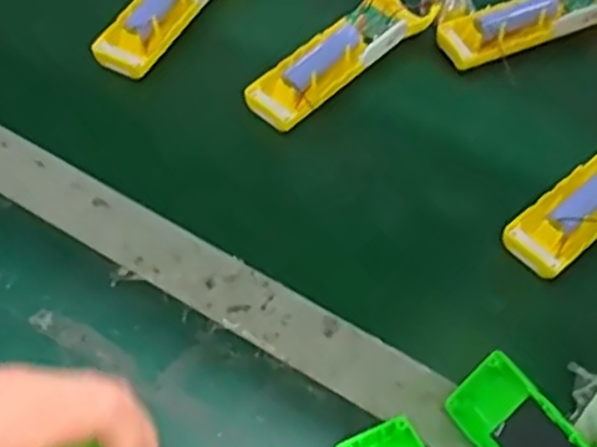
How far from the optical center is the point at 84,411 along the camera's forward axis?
1.009 ft

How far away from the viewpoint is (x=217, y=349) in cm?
42.8

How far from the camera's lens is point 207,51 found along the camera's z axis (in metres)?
0.612

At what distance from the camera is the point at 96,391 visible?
317 millimetres

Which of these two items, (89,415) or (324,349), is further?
(324,349)

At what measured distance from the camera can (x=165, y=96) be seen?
61.4cm

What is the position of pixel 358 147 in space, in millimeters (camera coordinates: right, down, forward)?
(42, -53, 542)

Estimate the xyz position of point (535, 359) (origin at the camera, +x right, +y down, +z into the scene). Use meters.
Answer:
(0.173, 0.099, 0.558)

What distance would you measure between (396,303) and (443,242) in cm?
5.7

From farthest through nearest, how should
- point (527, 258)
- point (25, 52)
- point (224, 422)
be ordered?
point (25, 52) → point (527, 258) → point (224, 422)

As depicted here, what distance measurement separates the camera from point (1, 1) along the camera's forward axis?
0.733 metres

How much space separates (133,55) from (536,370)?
1.207ft

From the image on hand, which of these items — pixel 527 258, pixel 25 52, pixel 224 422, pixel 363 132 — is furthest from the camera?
pixel 25 52

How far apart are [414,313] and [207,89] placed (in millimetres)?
234

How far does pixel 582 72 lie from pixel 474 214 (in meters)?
0.150

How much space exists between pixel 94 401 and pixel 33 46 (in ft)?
1.827

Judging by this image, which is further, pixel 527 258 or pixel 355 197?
pixel 355 197

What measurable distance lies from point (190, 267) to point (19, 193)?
4.67 inches

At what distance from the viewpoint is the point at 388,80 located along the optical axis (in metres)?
0.553

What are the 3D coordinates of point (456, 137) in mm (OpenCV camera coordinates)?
(112, -60, 547)

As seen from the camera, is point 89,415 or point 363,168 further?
point 363,168

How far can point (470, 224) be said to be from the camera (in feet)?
1.833

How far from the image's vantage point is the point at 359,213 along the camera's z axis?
1.827 feet
